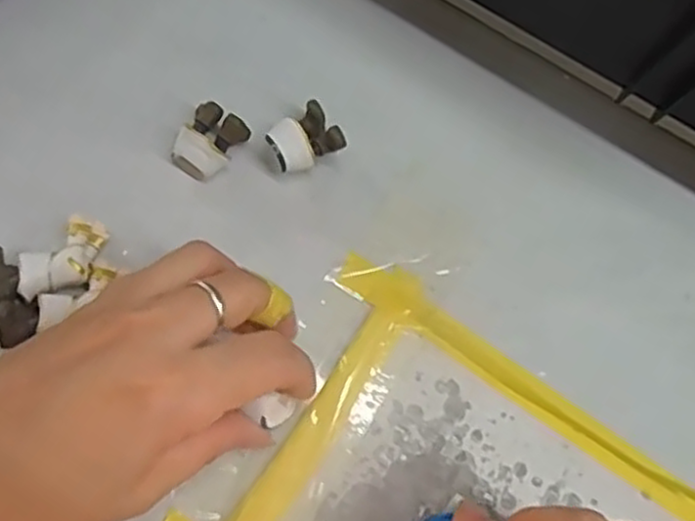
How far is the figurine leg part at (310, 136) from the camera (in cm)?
29.6
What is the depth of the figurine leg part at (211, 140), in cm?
29.5
